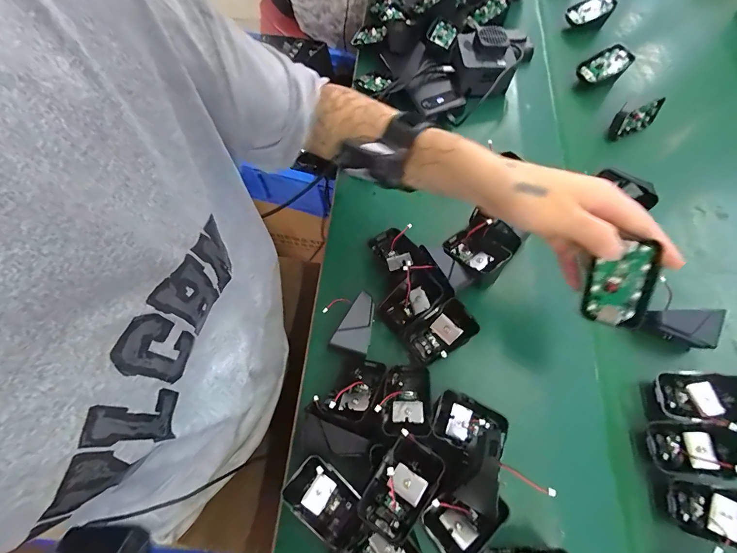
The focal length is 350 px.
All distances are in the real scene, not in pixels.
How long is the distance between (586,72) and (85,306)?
66.0cm

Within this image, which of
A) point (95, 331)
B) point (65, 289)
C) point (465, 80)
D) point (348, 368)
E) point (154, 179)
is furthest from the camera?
point (465, 80)

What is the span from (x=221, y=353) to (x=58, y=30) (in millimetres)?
265

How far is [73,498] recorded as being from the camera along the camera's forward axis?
8.09 inches

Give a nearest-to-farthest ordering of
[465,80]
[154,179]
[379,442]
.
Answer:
[154,179], [379,442], [465,80]

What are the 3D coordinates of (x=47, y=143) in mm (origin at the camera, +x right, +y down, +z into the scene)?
(-152, -63, 167)

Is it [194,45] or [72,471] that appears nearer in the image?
[72,471]

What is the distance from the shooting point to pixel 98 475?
0.213 meters

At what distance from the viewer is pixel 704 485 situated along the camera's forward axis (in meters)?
0.303

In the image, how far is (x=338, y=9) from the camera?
899mm

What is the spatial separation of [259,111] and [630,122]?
1.621 ft

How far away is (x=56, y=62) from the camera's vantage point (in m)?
0.172

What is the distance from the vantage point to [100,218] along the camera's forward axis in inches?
7.41

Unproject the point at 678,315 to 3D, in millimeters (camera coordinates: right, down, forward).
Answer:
(304, 38, 346)

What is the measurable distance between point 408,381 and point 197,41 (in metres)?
0.327

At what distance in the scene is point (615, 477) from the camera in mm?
327

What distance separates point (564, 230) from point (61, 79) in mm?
314

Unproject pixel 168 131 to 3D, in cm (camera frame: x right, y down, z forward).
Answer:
(-13.5, -9.7, 23.7)

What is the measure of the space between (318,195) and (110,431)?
0.594m

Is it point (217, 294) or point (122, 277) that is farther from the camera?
point (217, 294)

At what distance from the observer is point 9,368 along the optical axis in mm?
167

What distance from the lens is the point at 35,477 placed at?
0.182 metres
